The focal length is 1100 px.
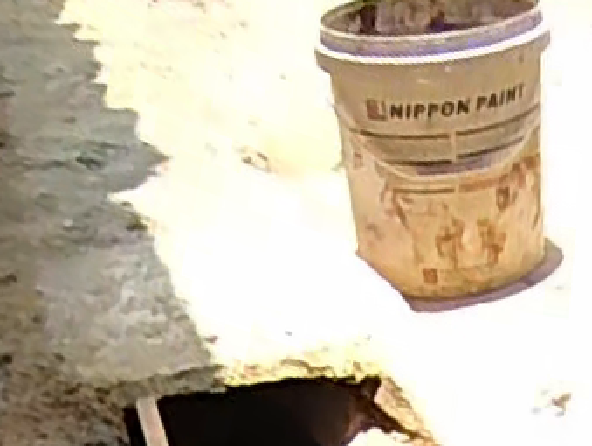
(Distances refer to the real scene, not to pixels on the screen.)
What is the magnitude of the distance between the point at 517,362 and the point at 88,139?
81.4 centimetres

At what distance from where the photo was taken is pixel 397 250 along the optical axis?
4.970 ft

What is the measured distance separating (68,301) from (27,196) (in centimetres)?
34.1

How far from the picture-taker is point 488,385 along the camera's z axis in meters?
1.383

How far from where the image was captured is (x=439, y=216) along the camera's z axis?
145.7 cm

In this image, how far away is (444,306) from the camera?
1475 mm

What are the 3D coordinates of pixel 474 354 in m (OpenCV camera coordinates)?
(0.235, 0.173, 1.432)

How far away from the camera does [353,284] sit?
1.447 meters

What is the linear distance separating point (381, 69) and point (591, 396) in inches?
19.10

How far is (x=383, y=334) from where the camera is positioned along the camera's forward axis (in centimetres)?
138.4

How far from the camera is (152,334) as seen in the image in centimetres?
121.2

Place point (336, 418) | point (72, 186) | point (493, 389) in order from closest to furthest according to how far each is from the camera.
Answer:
1. point (336, 418)
2. point (493, 389)
3. point (72, 186)

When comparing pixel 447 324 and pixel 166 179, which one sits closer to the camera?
pixel 447 324

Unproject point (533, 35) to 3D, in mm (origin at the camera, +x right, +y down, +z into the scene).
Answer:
(307, -242, 1394)

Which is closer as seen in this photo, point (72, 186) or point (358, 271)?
point (358, 271)

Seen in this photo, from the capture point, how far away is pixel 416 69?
1351mm

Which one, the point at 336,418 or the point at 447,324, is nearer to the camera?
the point at 336,418

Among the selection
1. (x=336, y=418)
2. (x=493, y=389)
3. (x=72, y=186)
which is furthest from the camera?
(x=72, y=186)

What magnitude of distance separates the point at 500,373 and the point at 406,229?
0.233 metres

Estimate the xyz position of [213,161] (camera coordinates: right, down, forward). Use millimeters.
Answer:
(-127, -96, 1739)

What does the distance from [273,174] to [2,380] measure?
0.666 metres

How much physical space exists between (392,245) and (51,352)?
0.511m

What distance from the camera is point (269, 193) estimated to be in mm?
1654
